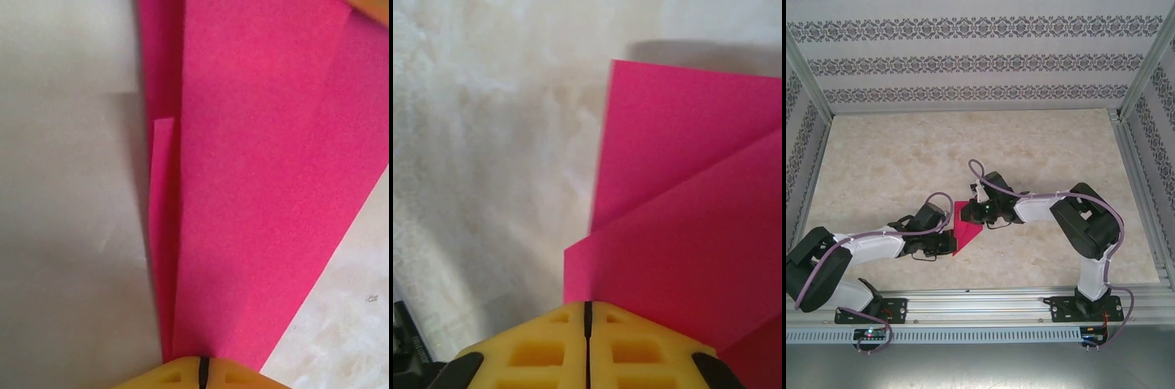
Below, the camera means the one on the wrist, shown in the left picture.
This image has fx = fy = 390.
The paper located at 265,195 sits 4.7 cm from the gripper's fingertips.
